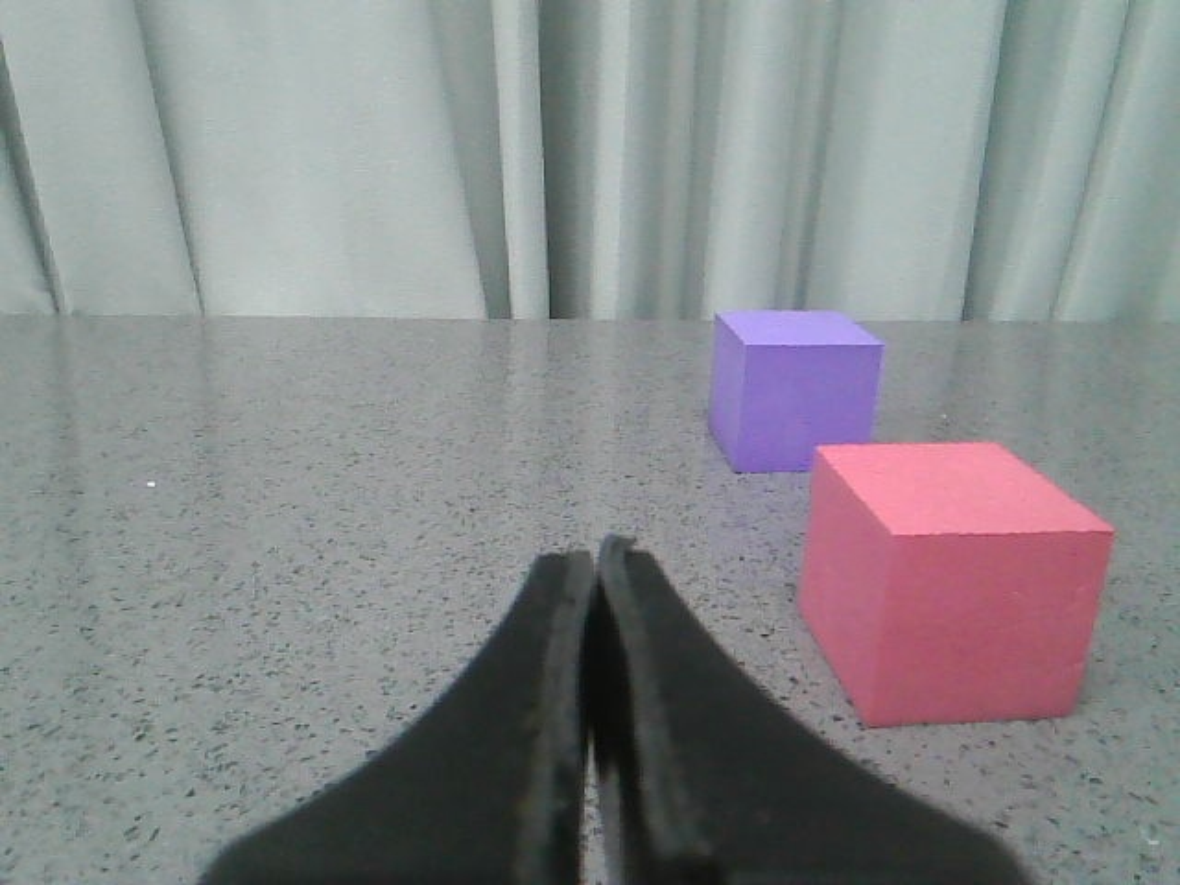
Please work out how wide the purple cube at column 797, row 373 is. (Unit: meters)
about 0.077 meters
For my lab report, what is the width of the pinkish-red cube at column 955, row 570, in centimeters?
about 8.6 centimeters
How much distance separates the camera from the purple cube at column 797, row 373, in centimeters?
about 39.1 centimeters
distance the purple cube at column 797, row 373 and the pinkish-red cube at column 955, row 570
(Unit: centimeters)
about 16.7 centimeters
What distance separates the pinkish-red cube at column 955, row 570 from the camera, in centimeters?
about 23.3 centimeters
